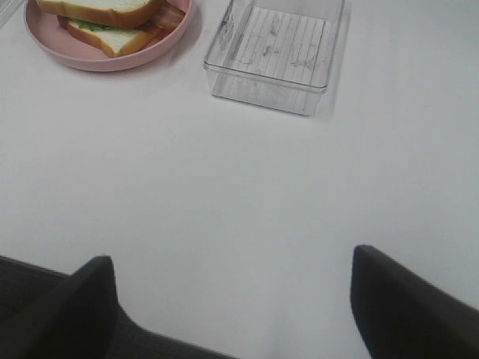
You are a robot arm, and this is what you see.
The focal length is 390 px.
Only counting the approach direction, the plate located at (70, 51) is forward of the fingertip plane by 404 millimetres.
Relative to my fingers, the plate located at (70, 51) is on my left.
